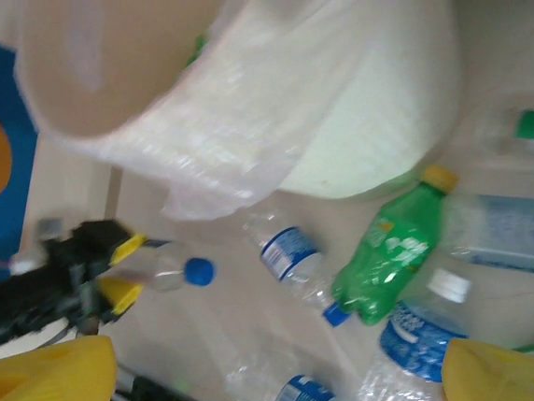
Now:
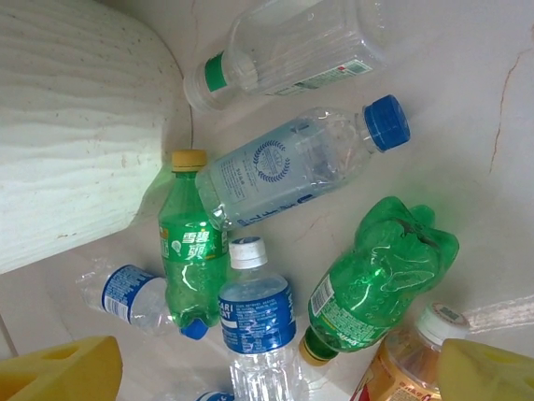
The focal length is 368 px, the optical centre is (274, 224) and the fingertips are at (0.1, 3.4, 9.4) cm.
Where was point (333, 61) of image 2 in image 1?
out of view
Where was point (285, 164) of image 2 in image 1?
out of view
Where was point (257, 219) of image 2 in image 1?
[492, 264]
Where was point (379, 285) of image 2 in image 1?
out of view
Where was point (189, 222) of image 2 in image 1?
[414, 229]
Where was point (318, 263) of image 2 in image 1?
[497, 330]
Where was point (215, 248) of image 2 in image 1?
[419, 263]
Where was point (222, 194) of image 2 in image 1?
[475, 227]
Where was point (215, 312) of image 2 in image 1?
[381, 315]
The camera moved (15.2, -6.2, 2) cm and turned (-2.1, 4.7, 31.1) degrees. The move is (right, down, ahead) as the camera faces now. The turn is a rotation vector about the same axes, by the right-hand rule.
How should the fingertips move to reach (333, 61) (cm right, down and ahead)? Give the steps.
Same point in image 1: out of view, so can't triangulate
Depth ≈ 21.5 cm
Right of the camera = (x - centre x) * depth / focal length = (333 - 274) * 21.5 / 368 = 3.4 cm
Down from the camera = (y - centre y) * depth / focal length = (61 - 224) * 21.5 / 368 = -9.5 cm
From the fingertips = (right, down, depth) - fingertips = (3.4, -9.5, 21.5) - (0.1, 3.4, 9.4) = (3.3, -12.9, 12.1) cm
Would closing now pinch that exact spot? no
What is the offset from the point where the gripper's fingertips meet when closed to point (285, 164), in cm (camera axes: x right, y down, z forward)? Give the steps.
Same point in image 1: out of view, so can't triangulate
Depth ≈ 24.9 cm
Right of the camera = (x - centre x) * depth / focal length = (285 - 274) * 24.9 / 368 = 0.7 cm
Down from the camera = (y - centre y) * depth / focal length = (164 - 224) * 24.9 / 368 = -4.1 cm
From the fingertips = (right, down, depth) - fingertips = (0.7, -4.1, 24.9) - (0.1, 3.4, 9.4) = (0.6, -7.5, 15.5) cm
Would closing now pinch that exact spot? no
